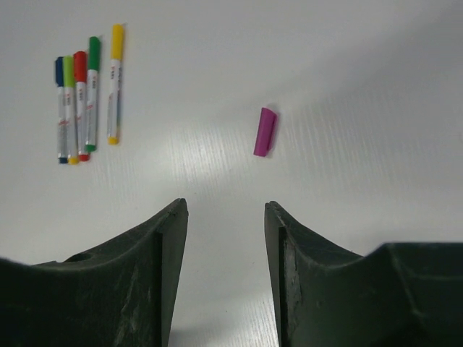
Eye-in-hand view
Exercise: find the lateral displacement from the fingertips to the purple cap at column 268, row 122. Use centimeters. right by 2.9 centimeters
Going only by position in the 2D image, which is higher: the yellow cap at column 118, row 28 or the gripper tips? the yellow cap at column 118, row 28
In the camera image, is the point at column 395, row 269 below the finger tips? yes
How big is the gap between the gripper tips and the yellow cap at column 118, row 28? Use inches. about 11.5 inches
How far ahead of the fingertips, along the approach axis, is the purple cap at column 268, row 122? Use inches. about 4.2 inches
